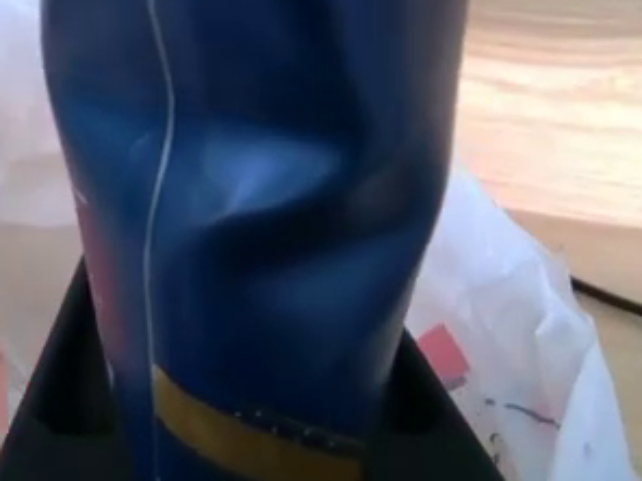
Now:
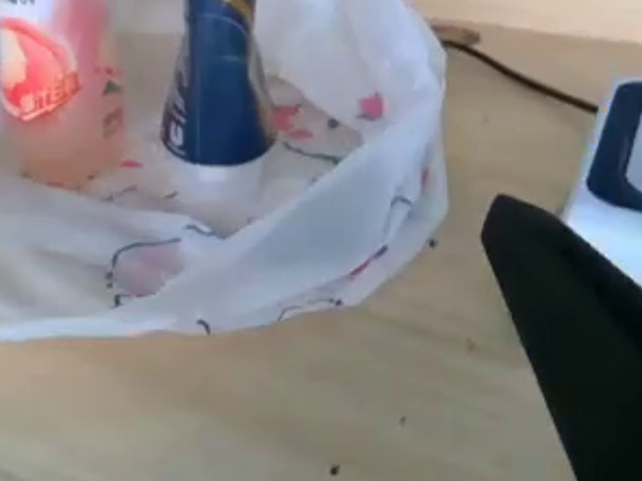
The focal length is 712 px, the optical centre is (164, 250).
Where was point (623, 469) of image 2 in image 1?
on the gripper
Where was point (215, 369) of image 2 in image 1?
out of view
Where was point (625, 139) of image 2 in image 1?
out of view
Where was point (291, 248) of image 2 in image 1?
out of view
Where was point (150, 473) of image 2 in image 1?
out of view
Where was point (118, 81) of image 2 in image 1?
out of view
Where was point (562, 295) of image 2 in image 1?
on the gripper
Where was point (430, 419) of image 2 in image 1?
out of view
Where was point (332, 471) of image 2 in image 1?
out of view
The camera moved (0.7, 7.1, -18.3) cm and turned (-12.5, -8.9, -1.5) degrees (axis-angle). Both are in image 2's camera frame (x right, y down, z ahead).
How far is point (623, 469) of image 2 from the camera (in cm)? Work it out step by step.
Match in image 1: it moves with the camera, so can't triangulate
Depth: about 8.8 cm
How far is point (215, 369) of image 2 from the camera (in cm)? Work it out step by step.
Match in image 1: out of view, so can't triangulate
Depth: about 27.4 cm
